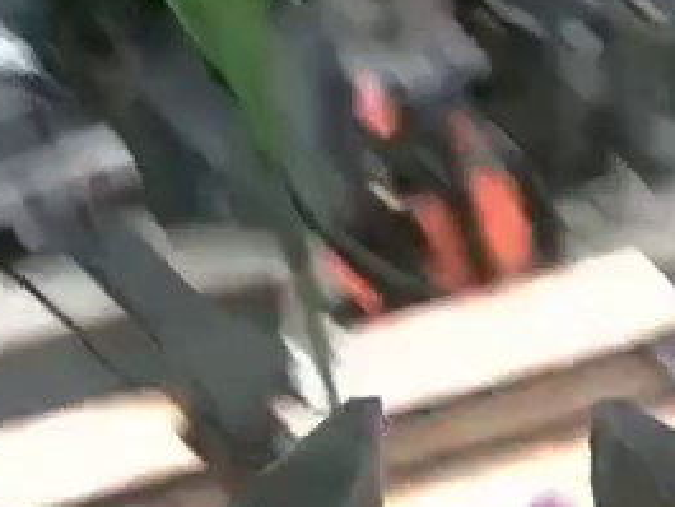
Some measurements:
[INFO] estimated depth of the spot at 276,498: 7.5 centimetres.
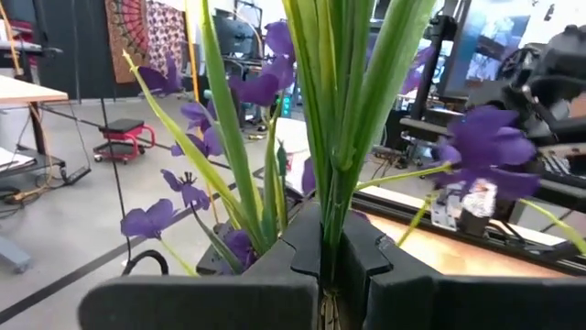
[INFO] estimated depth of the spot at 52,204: 200.6 centimetres.
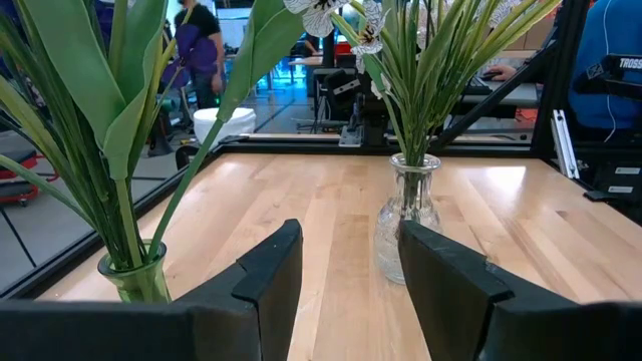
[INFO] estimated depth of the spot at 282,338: 7.6 centimetres.
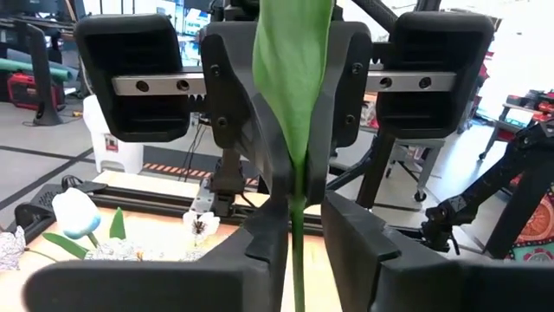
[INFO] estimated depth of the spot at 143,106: 16.0 centimetres.
